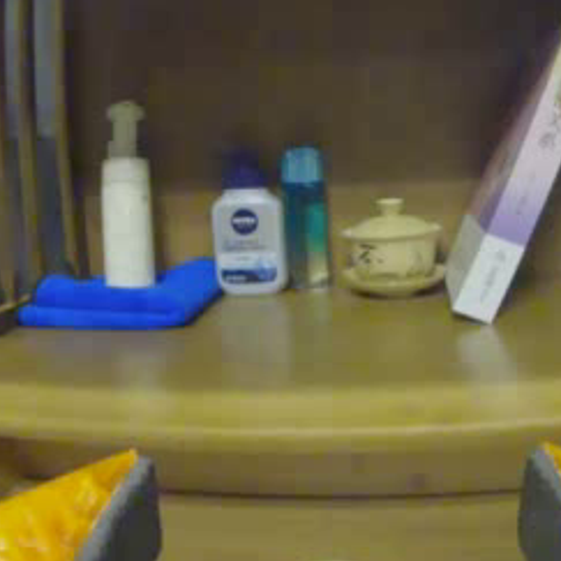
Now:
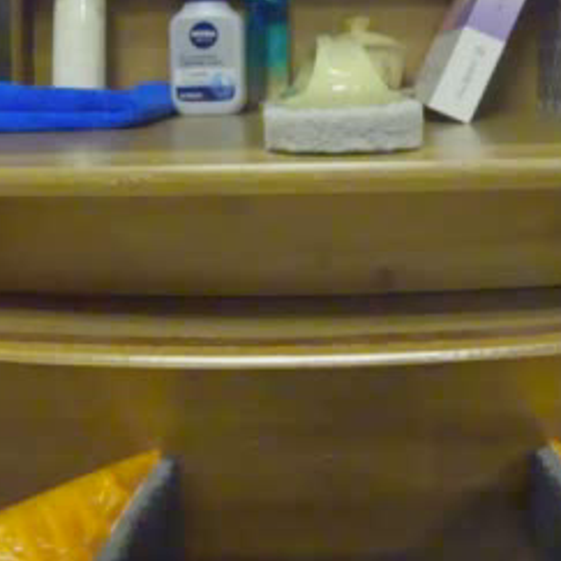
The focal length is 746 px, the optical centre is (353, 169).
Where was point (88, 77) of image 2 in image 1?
[139, 263]
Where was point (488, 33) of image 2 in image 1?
[509, 239]
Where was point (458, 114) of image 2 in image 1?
[482, 315]
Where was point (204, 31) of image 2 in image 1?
[244, 217]
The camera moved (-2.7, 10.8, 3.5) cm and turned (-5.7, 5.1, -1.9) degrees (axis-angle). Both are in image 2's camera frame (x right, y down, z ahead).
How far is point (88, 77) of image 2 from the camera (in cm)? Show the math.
Same point in image 1: (139, 263)
Lens distortion: too large to triangulate
Depth ≈ 58.9 cm
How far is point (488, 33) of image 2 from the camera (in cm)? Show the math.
Same point in image 1: (509, 239)
Lens distortion: too large to triangulate
Depth ≈ 48.1 cm
